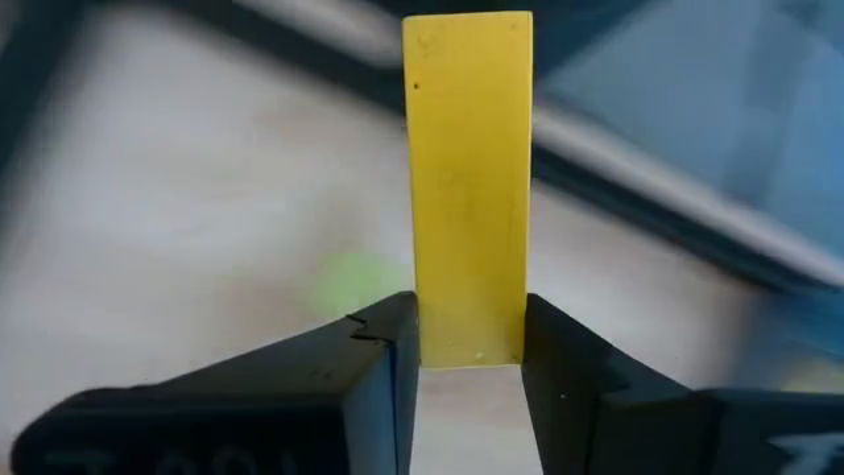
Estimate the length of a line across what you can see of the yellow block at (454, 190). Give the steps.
Physical span ≈ 2.4 cm
Edge pixels: (412, 190), (528, 190)
Span in pixels = 528 - 412 = 116 px
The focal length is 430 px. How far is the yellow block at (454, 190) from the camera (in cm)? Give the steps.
Depth = focal length × physical span / span in pixels = 430 × 2.4 / 116 = 8.9 cm
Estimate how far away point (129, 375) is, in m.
0.184
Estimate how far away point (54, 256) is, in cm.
17.8
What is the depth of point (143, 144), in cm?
18.7
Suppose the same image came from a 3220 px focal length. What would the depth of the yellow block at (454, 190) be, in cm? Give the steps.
Depth = focal length × physical span / span in pixels = 3220 × 2.4 / 116 = 66.6 cm
